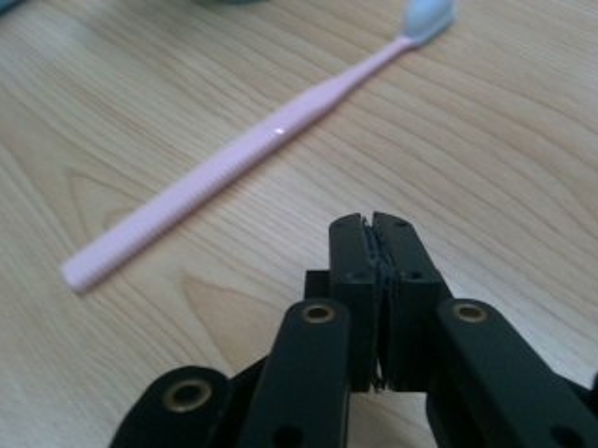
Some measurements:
Q: Please report the distance between the lens and the surface at 563,307. Answer in a sentence.
A: The picture puts the surface at 563,307 at a depth of 0.114 meters.
Q: Are the camera and the surface at 320,335 less than 0.035 meters apart? Write 1 for yes and 0 for no.
A: 0
Q: Find the depth of the surface at 331,333. Answer in a sentence.
A: The camera is separated from the surface at 331,333 by 0.065 meters.
Q: How far back is the surface at 236,30 relative to the surface at 94,183, as seen by the camera? Answer in a sentence.
A: The offset in depth of the surface at 236,30 relative to the surface at 94,183 is 0.032 meters.
Q: How far from the surface at 320,335 is the surface at 331,333? Answer in a sentence.
A: The Euclidean distance from the surface at 331,333 to the surface at 320,335 measures 0.002 meters.
Q: At what distance from the camera does the surface at 88,42 appear? Answer in a sentence.
A: The distance between the lens and the surface at 88,42 is 0.207 meters.
Q: For this image, determine the depth of the surface at 189,49. Answer in a sentence.
A: In camera coordinates, the surface at 189,49 has a depth of 0.194 meters.
